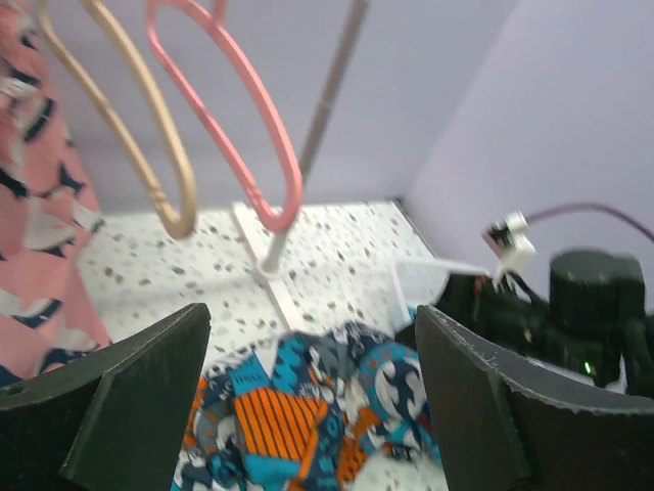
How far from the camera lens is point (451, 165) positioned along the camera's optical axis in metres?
1.020

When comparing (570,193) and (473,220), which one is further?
(473,220)

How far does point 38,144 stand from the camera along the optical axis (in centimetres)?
48.2

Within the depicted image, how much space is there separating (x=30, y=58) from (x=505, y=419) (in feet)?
2.043

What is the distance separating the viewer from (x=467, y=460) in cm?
9.2

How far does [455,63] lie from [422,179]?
12.53 inches

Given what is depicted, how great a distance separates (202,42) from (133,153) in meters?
0.368

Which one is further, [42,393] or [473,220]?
[473,220]

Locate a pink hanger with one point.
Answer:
[260, 143]

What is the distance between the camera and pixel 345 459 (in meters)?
0.578

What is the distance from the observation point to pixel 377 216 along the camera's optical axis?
1.048 meters

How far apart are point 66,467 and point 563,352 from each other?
0.395 m

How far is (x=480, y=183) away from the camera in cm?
94.8

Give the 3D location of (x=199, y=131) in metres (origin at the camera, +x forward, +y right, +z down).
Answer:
(0.740, -0.250, -0.219)

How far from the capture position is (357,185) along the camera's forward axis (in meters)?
1.039

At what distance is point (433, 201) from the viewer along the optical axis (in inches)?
42.33

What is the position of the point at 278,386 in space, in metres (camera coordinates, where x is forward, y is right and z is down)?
(0.535, -0.074, 0.185)

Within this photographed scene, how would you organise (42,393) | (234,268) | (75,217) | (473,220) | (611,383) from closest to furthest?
1. (42,393)
2. (611,383)
3. (75,217)
4. (234,268)
5. (473,220)
